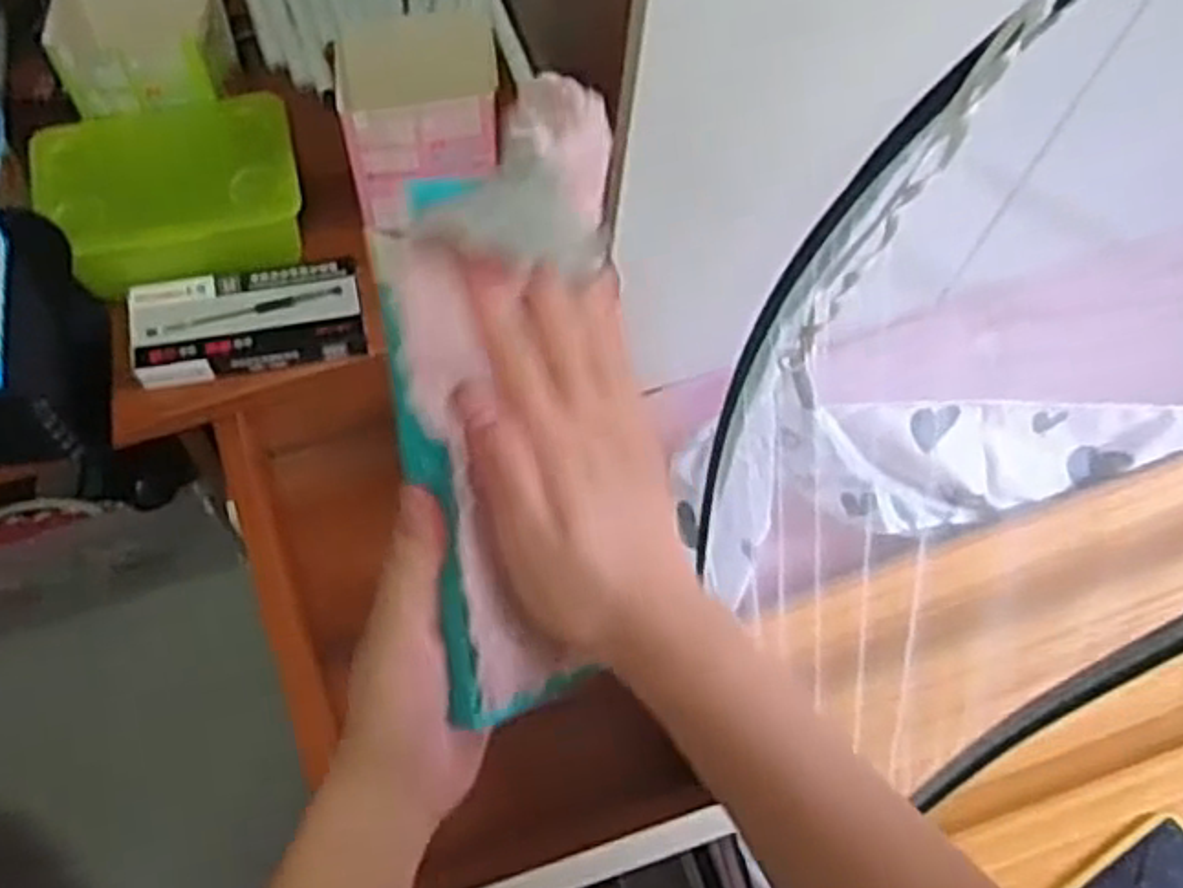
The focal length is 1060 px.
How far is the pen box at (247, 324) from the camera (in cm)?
72.1
